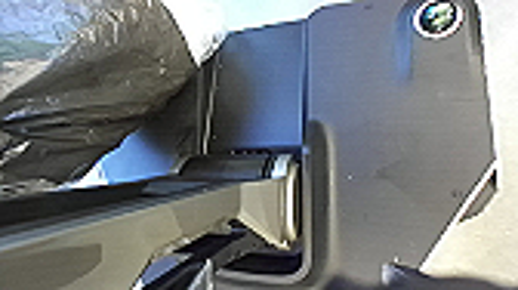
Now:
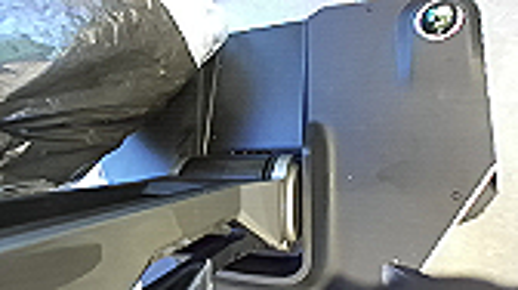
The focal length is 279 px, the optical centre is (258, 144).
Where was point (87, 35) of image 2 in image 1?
[87, 33]
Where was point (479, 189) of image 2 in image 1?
[479, 187]
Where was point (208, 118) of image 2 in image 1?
[208, 118]
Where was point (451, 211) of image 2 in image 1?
[451, 208]
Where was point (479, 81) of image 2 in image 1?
[479, 81]
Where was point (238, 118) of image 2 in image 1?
[238, 118]
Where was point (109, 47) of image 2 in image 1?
[109, 46]
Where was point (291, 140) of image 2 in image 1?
[291, 139]
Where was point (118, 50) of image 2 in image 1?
[118, 50]
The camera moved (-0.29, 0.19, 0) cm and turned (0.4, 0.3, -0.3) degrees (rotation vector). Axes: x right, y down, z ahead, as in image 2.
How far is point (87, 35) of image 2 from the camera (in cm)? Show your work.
In image 1: (87, 33)
Lens distortion: small
Without the rotation = (87, 33) rotated by (-0.4, -0.3, 0.3) degrees = (86, 34)
Parallax in x = 86 - 87 = -1 px, too small to triangulate
Depth by eye ≈ 30.0 cm
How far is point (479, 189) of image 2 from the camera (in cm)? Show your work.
In image 1: (479, 187)
Lens distortion: small
Without the rotation = (479, 187) rotated by (-0.4, -0.3, 0.3) degrees = (477, 190)
Parallax in x = 477 - 479 = -2 px, too small to triangulate
Depth by eye ≈ 33.7 cm
